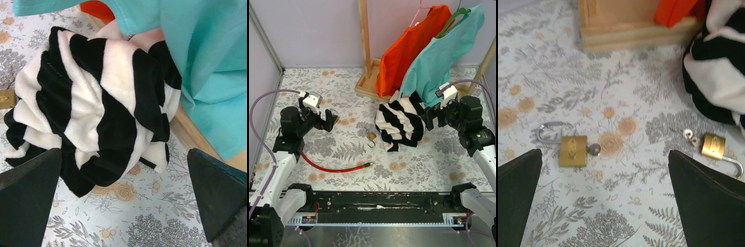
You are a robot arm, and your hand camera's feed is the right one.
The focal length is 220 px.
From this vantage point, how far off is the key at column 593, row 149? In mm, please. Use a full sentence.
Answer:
In this image, the depth of the key at column 593, row 149 is roughly 338 millimetres.
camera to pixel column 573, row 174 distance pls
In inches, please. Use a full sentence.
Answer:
Pixel column 573, row 174 lies at roughly 12.8 inches from the camera.
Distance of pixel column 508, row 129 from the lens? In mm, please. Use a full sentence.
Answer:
The camera is separated from pixel column 508, row 129 by 351 millimetres.
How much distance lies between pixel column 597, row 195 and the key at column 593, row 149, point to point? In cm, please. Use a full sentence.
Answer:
Between pixel column 597, row 195 and the key at column 593, row 149, the distance is 6.8 centimetres.
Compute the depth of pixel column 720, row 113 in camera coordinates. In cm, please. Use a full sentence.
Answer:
In this image, the depth of pixel column 720, row 113 is roughly 34.9 centimetres.
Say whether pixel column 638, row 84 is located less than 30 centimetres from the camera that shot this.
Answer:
no
